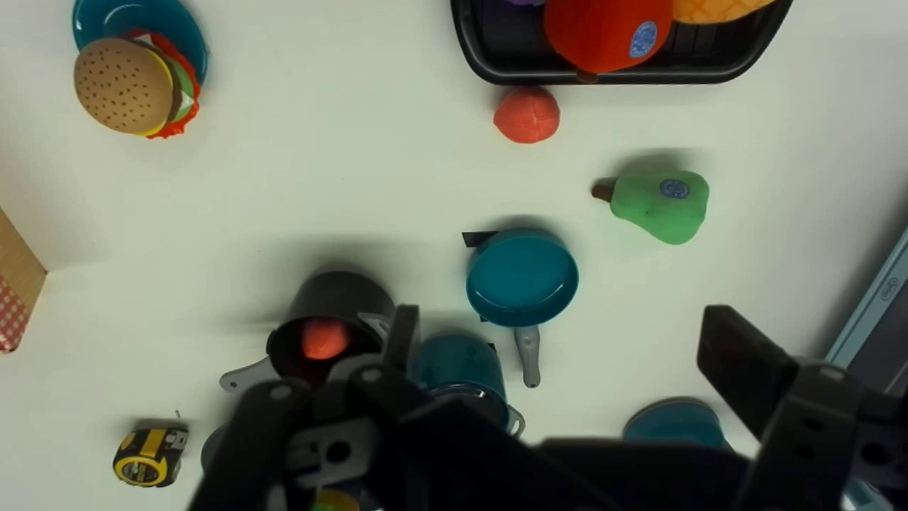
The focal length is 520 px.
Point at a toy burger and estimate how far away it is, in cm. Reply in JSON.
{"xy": [124, 85], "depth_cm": 37.2}
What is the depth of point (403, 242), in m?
0.524
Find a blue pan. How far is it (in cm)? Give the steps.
Pixel: (523, 277)
Edges: (496, 324), (577, 268)
Size in the image = sqrt((577 - 496)^2 + (324 - 268)^2) = 98 px
True size ≈ 10.4 cm
Distance from the camera = focal length * true size / size in the image = 520 * 10.4 / 98 = 55.2 cm
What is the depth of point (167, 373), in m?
0.608
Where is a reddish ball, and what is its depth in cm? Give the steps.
Pixel: (325, 338)
Edges: (301, 339), (350, 339)
Size in the image = 350 - 301 = 49 px
True size ≈ 4.8 cm
Distance from the camera = focal length * true size / size in the image = 520 * 4.8 / 49 = 50.9 cm
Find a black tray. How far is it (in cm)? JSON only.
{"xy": [702, 75], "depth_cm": 42.0}
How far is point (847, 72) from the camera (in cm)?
44.8
